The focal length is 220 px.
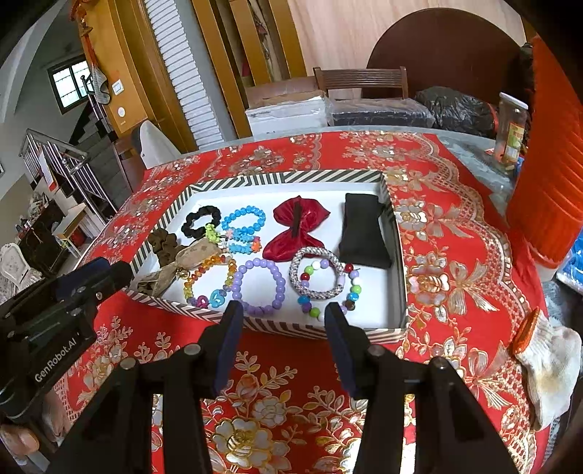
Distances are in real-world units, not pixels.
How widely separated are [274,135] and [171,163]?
330 millimetres

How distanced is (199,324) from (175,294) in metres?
0.060

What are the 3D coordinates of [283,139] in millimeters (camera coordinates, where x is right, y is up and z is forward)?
(5, 277, 516)

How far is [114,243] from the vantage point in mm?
394

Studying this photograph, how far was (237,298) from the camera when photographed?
0.227 metres

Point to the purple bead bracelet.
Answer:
(259, 288)

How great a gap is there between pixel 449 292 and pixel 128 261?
472 millimetres

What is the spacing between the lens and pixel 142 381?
0.061 meters

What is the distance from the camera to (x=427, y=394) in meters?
0.054

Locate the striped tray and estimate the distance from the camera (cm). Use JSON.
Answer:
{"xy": [395, 255], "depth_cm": 19.5}

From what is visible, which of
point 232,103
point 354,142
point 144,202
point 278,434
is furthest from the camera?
point 232,103

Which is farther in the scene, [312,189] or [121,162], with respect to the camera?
[121,162]

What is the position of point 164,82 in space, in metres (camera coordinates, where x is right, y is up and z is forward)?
(-0.627, 0.896, 0.824)

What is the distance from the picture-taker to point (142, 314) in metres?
0.245

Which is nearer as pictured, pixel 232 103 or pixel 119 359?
pixel 119 359

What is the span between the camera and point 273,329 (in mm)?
180

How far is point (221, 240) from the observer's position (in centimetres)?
28.9

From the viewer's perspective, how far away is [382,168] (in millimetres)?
348

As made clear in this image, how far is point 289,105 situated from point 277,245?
1.774ft
